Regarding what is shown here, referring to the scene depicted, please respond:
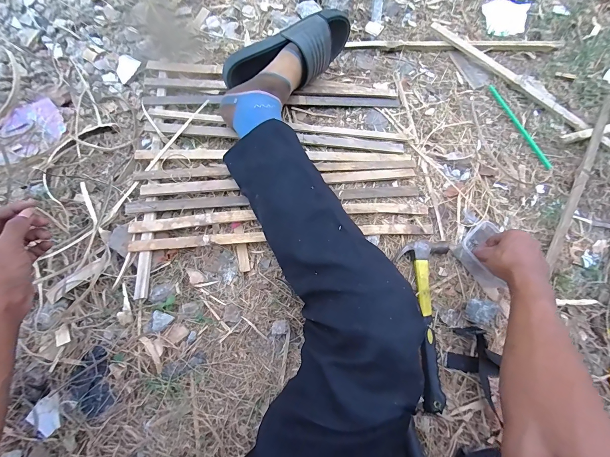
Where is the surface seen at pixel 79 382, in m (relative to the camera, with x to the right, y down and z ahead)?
(-0.337, 0.231, 0.427)

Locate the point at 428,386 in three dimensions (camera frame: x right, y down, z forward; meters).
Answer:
(0.194, 0.249, 0.450)

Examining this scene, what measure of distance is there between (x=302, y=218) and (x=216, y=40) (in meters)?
0.506

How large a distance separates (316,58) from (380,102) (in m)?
0.162

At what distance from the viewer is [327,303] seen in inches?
13.30

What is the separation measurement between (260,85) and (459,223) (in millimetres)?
440

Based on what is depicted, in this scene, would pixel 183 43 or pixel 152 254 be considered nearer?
pixel 152 254

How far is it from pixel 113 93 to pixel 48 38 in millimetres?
189

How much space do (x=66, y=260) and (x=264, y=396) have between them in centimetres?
39.0

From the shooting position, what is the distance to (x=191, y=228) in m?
0.494

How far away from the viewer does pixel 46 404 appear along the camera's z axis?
0.420 metres

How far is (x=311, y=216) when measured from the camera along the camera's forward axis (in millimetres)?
393

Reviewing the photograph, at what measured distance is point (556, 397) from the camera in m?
0.248

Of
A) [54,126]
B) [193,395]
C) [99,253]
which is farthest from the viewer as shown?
[54,126]

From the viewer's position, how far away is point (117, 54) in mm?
606

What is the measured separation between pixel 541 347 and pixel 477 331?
0.177m

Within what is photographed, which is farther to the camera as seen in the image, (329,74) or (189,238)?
(329,74)

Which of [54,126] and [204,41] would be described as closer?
[54,126]

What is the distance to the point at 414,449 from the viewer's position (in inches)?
16.38

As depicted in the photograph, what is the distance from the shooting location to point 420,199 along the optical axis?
546mm

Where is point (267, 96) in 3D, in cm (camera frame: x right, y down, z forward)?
(-6.4, -22.6, 48.8)

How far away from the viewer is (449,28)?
67.7 cm

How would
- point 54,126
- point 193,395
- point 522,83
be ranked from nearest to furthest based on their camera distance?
point 193,395 → point 54,126 → point 522,83
